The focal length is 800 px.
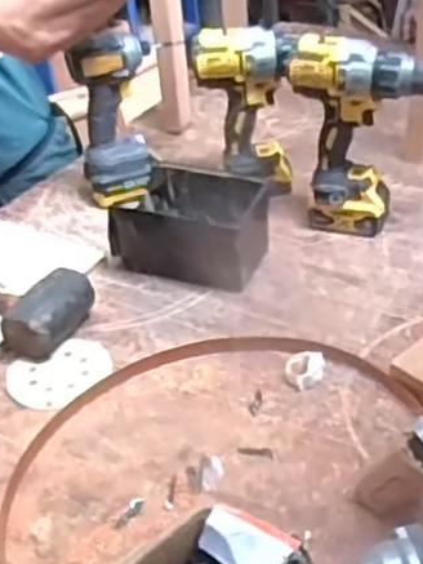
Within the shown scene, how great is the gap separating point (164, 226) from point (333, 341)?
0.271 m

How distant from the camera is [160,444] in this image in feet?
2.826

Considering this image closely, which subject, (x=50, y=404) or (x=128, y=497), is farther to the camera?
(x=50, y=404)

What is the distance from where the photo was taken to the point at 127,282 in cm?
111.8

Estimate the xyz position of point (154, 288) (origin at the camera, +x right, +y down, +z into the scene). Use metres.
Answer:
(-0.076, 0.010, 1.100)

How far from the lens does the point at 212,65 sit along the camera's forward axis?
1160 millimetres

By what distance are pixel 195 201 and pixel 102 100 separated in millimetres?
203

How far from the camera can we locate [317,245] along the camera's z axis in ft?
3.768

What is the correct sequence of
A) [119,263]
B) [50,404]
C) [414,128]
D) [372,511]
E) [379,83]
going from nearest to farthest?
[372,511]
[50,404]
[379,83]
[119,263]
[414,128]

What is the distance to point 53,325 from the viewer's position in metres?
0.963

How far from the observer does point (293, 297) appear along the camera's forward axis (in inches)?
41.66

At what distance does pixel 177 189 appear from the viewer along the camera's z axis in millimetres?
1174

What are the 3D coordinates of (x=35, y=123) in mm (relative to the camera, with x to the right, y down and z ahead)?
(-278, -248, 1360)

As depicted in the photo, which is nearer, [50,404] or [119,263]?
[50,404]

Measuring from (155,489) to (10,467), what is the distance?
0.526 ft

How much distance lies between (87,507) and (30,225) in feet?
1.844

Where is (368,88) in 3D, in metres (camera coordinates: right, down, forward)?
(0.202, -0.245, 1.053)

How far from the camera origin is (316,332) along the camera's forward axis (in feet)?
3.271

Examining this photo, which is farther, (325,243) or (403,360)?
(325,243)

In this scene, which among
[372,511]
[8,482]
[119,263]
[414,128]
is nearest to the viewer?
[372,511]

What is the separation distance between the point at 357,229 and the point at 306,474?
468mm

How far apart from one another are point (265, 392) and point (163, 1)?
709mm

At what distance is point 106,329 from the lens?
104.0 centimetres
